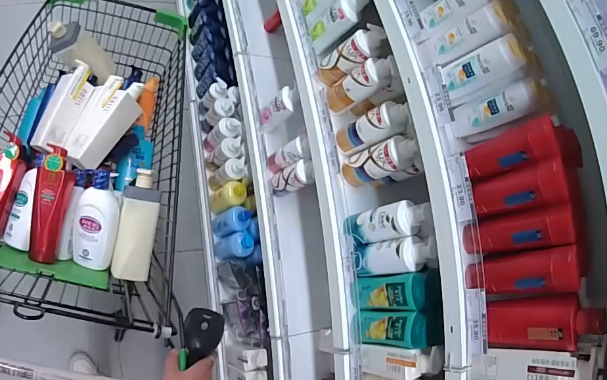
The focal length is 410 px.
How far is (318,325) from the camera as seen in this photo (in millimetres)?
1160

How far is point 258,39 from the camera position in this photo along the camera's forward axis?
4.276 feet

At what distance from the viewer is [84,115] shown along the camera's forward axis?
2.770 ft

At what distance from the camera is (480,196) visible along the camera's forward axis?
1.961 feet

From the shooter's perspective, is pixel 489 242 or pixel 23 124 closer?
pixel 489 242

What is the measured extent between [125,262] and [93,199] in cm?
15.0

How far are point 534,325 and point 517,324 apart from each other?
0.029 m

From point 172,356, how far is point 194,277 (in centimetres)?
91.0

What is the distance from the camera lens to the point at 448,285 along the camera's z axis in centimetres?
60.5

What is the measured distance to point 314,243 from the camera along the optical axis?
48.81 inches

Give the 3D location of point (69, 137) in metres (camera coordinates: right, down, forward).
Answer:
(-0.524, -0.135, 0.815)

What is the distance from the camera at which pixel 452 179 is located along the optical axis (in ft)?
2.044

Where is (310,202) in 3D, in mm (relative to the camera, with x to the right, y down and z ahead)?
(20, 38, 1246)

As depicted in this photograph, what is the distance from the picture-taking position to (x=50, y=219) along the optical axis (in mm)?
708

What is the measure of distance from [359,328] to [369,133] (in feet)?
1.328

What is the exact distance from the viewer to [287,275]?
1.135 m

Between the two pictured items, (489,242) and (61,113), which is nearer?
(489,242)

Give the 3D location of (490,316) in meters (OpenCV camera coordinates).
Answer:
(0.300, 0.176, 0.557)

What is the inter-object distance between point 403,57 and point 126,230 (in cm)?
64.5

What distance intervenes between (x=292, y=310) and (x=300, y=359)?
0.478ft
